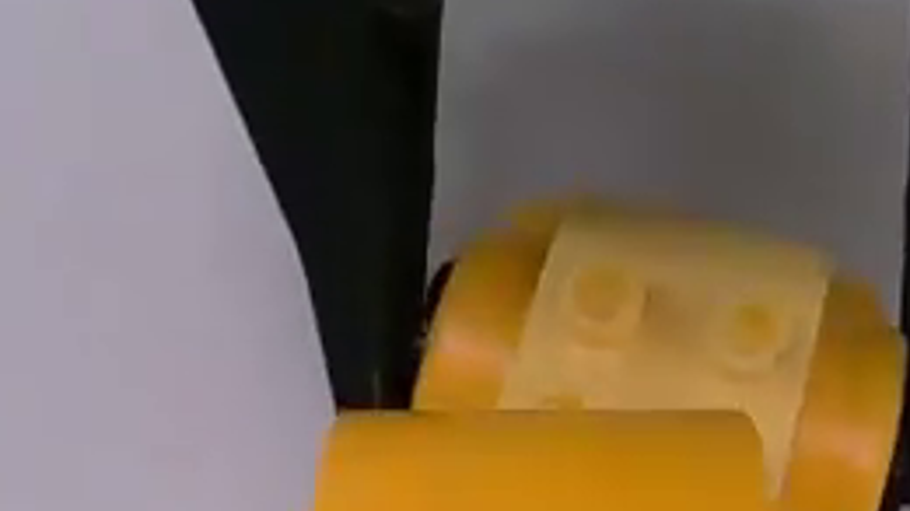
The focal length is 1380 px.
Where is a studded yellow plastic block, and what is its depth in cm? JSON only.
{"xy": [589, 309], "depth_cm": 15.0}
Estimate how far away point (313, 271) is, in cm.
15.0
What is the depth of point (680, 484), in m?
0.09
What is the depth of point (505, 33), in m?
0.22
